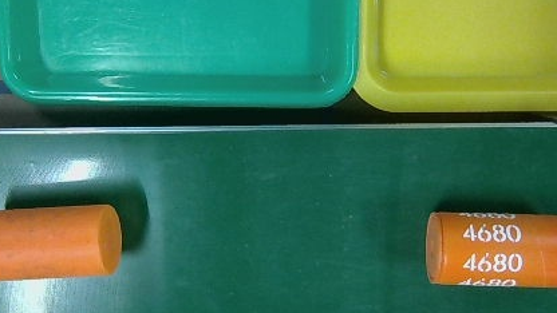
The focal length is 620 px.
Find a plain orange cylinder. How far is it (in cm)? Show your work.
Location: (40, 241)
Edge pixels: (43, 207), (47, 277)
Span in the image = sqrt((47 - 43)**2 + (277 - 207)**2) = 70 px
Actual span ~ 4.4 cm
Depth = focal length * actual span / span in the image = 620 * 4.4 / 70 = 39.0 cm
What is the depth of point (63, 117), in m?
0.467
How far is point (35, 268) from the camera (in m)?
0.390
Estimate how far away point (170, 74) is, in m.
0.457
